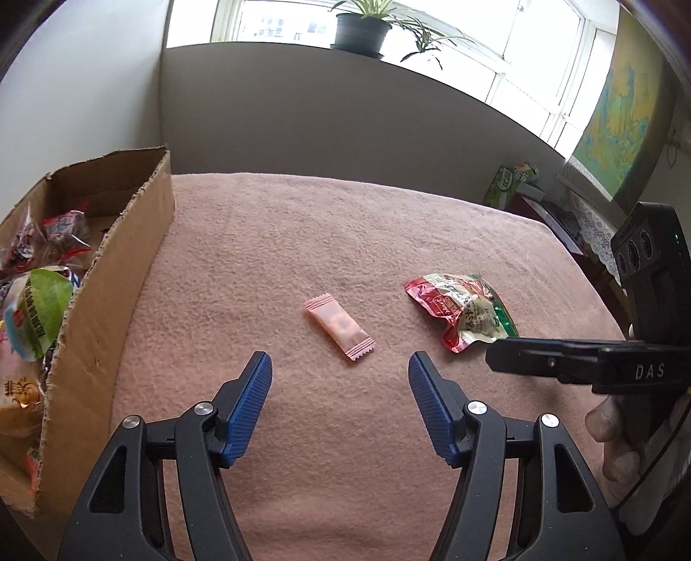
Can you work out the 3D position of the small pink candy wrapper relative to the camera? Please use x right, y down, z forward and give the numbers in metres.
Answer: [0.000, 0.025, 0.161]
With axes x right, y down, z forward, give the vector in metres that goes from the camera to the pouch.
Answer: [0.088, 0.019, 0.176]
